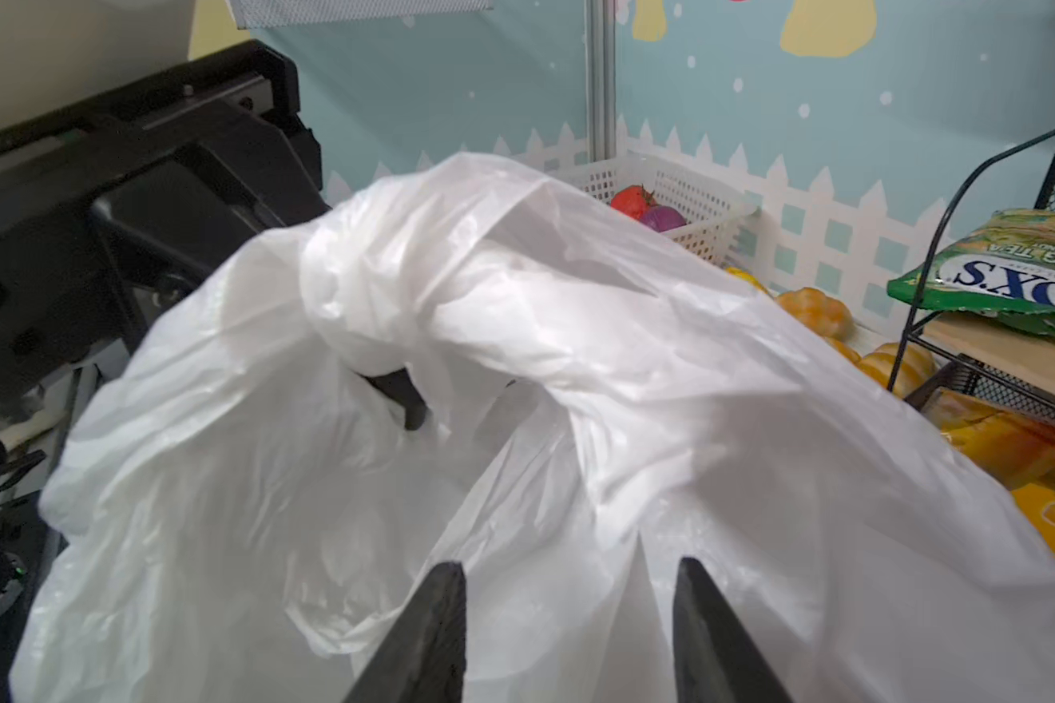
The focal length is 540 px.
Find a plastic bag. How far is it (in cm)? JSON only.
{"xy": [249, 504], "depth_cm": 11.3}
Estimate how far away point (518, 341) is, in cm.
8.8
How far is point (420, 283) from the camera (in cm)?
9.2
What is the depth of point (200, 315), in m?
0.098
